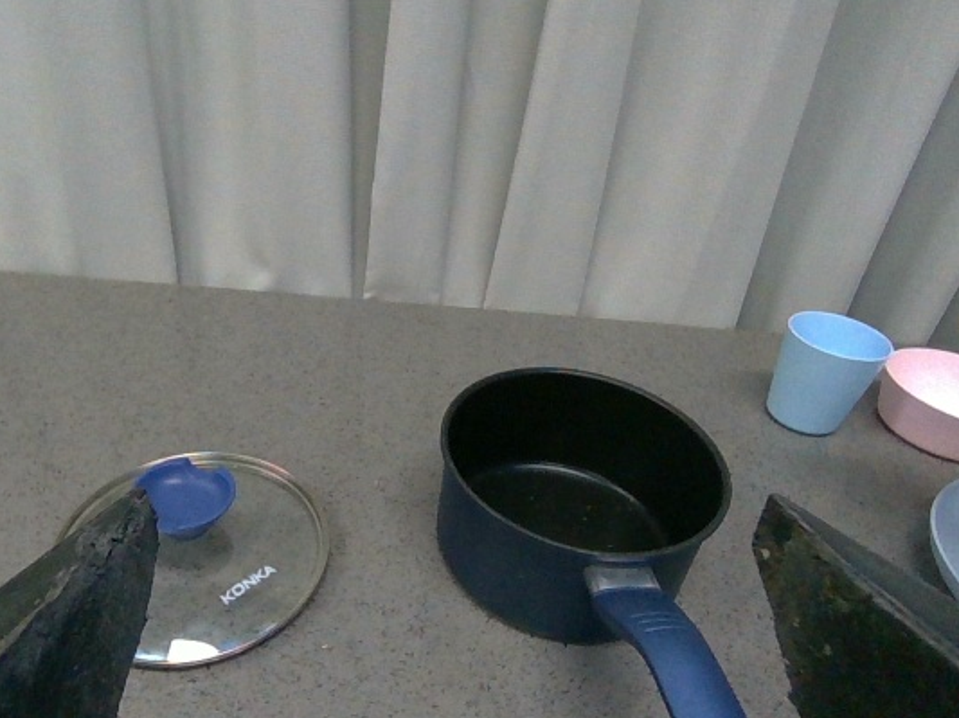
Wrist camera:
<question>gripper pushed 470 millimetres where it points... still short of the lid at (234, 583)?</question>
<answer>no</answer>
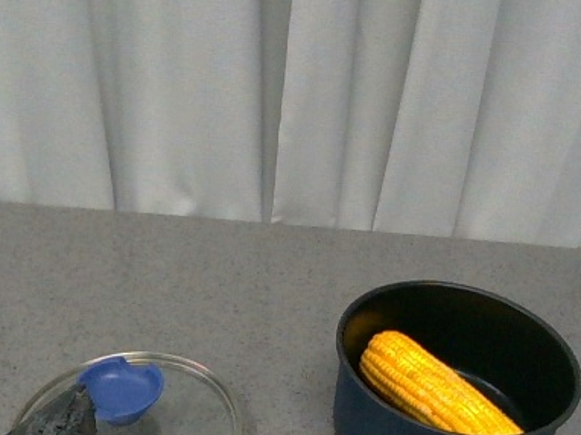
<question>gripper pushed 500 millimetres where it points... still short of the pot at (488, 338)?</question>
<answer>no</answer>
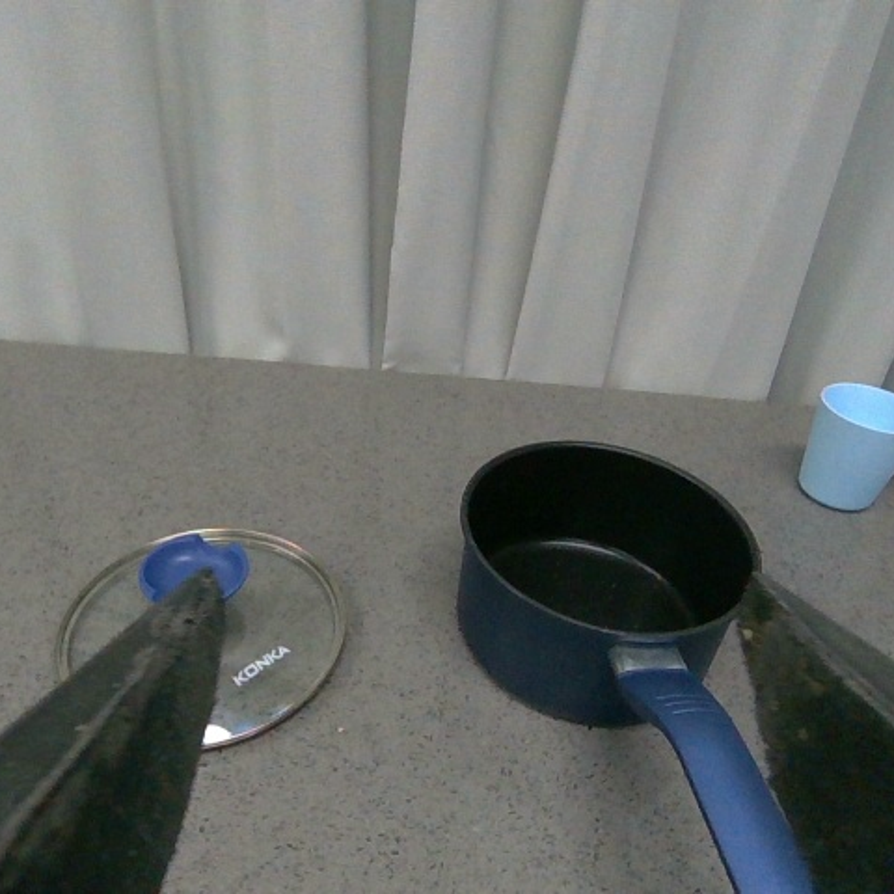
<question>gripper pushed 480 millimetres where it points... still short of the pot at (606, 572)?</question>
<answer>no</answer>
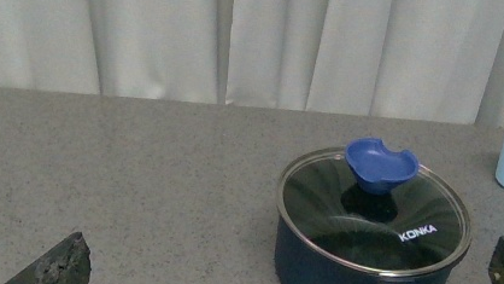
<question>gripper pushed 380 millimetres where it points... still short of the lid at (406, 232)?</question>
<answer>no</answer>
